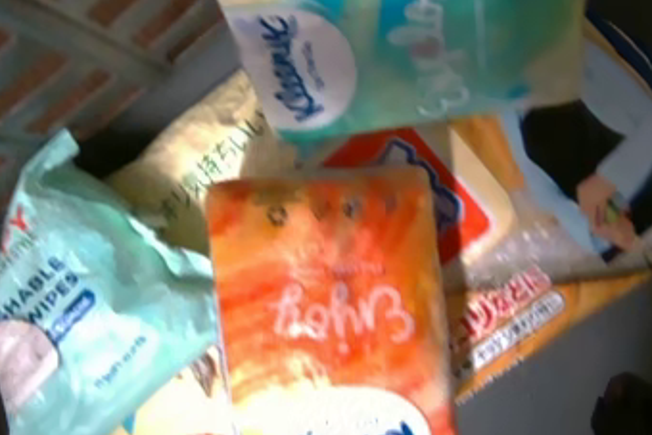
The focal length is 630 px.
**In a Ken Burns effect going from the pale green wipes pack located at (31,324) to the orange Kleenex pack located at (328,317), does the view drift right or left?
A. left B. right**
B. right

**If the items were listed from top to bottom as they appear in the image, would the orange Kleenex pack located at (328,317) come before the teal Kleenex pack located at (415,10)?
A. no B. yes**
A. no

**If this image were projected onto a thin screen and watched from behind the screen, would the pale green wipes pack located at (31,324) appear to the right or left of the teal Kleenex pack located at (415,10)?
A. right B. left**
A. right

